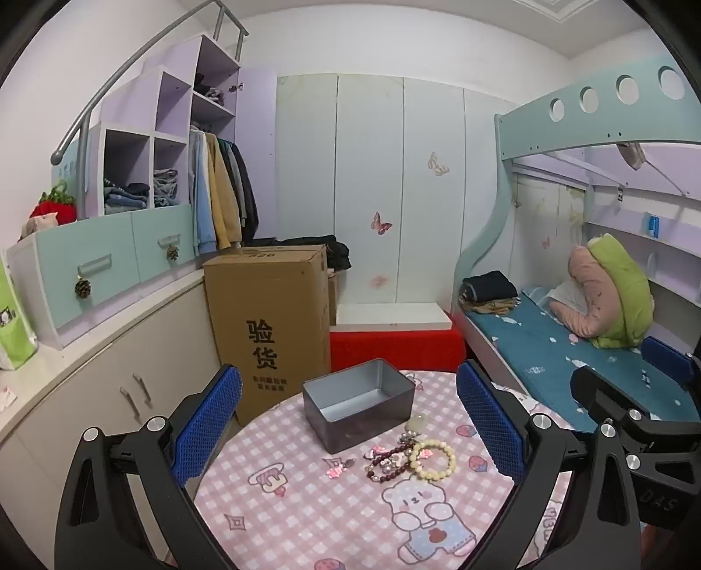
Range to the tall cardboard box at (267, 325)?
98.7 cm
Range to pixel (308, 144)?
142.2 cm
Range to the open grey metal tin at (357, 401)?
43.2 cm
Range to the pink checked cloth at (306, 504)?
24.6 cm
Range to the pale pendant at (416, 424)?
36.8 cm
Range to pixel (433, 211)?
153.6 cm
